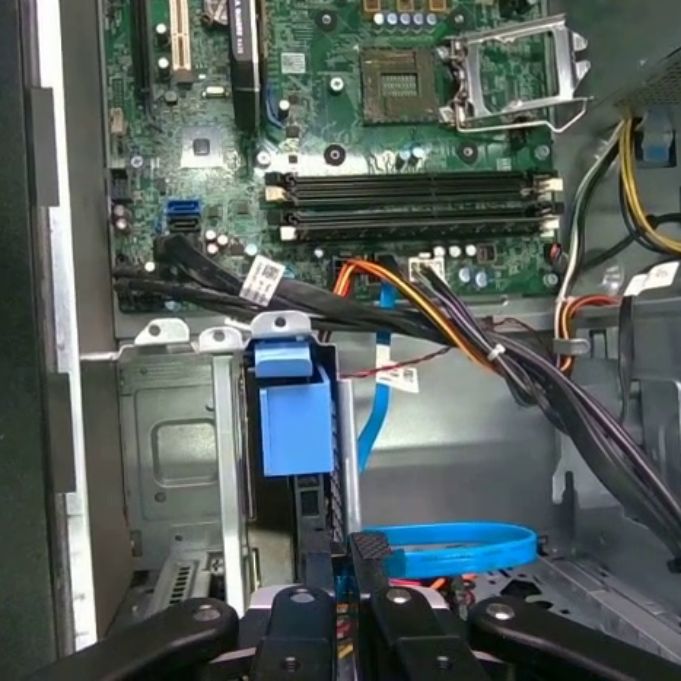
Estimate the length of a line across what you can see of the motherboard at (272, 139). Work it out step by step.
Actual size: about 24.2 cm
Edges: (108, 139), (551, 139)
Size in the image = 551 - 108 = 443 px
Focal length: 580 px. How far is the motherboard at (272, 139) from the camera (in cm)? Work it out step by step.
Distance = focal length * actual size / size in the image = 580 * 24.2 / 443 = 31.7 cm
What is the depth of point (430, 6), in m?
0.312
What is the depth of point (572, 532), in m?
0.332
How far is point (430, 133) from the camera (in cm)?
31.8
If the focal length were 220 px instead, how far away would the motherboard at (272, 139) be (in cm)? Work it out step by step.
Distance = focal length * actual size / size in the image = 220 * 24.2 / 443 = 12.0 cm
